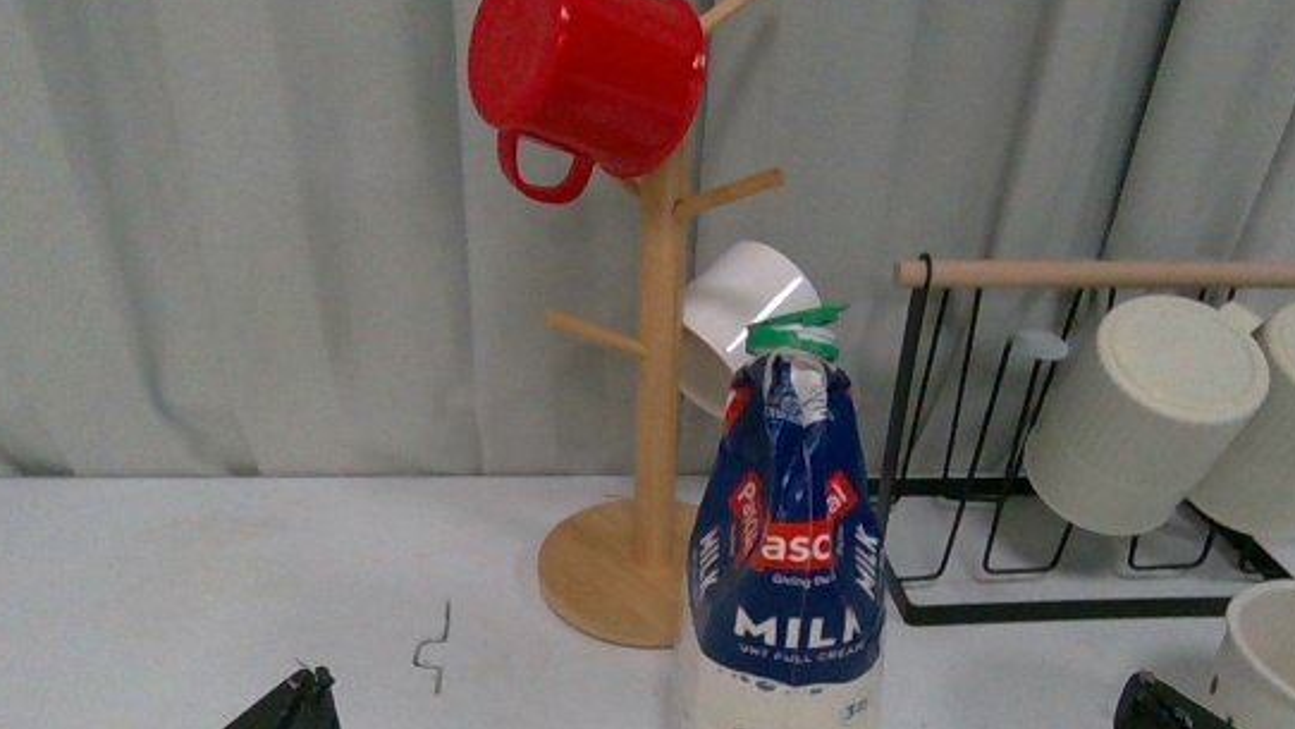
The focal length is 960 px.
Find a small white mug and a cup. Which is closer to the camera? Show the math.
Small white mug: at (1143, 409), depth ≈ 41.3 cm
Cup: at (586, 63), depth ≈ 33.8 cm
Compare the depths: 33.8 < 41.3
Answer: cup
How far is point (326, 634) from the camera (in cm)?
49.0
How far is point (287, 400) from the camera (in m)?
0.573
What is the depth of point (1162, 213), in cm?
52.9
